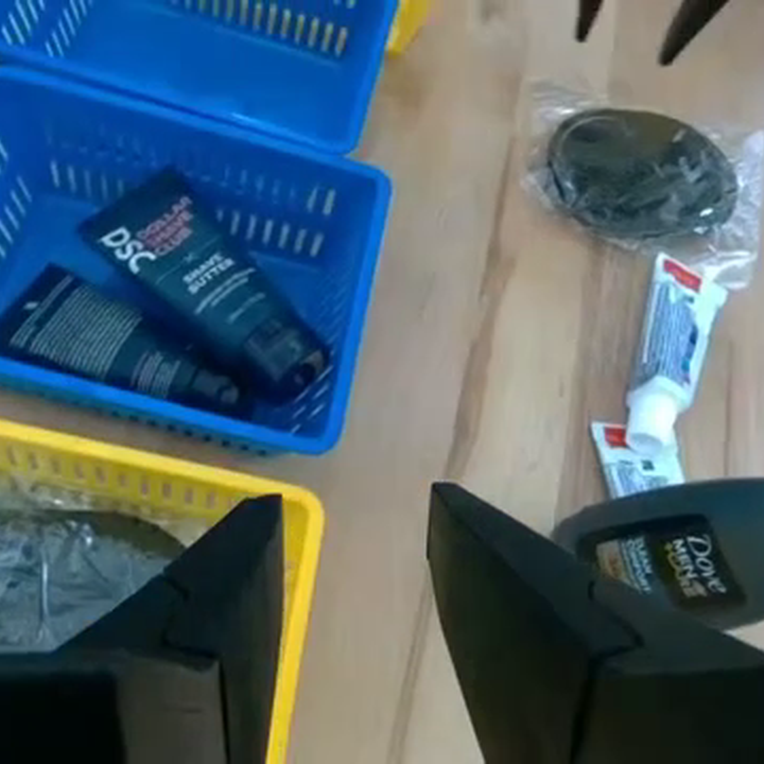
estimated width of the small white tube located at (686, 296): 26 mm
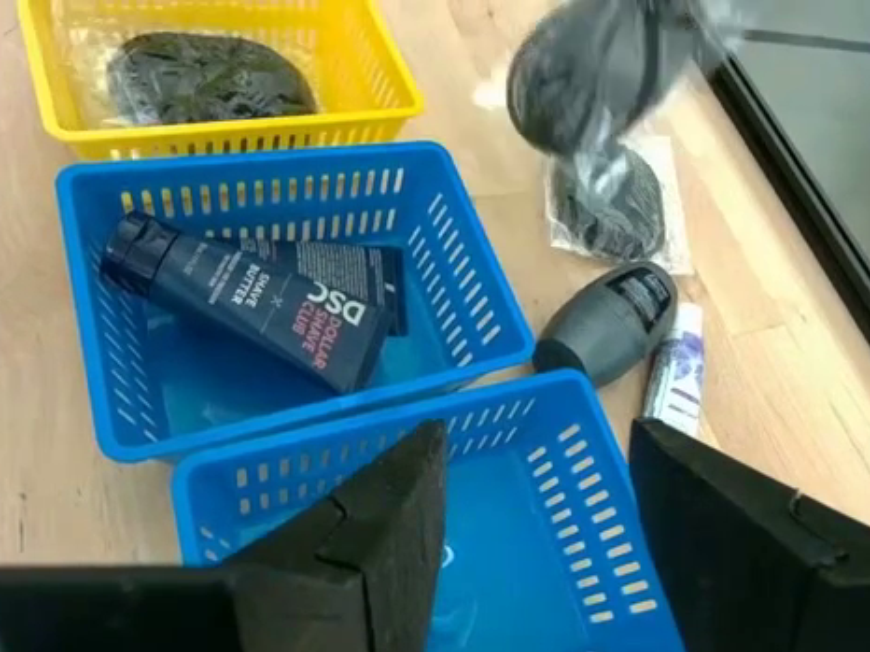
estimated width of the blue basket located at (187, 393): 150 mm
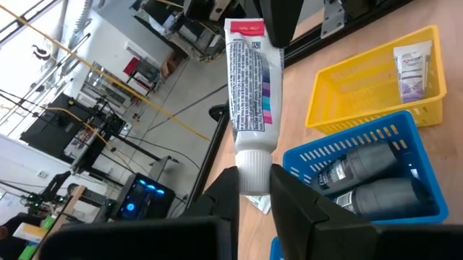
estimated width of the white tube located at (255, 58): 25 mm
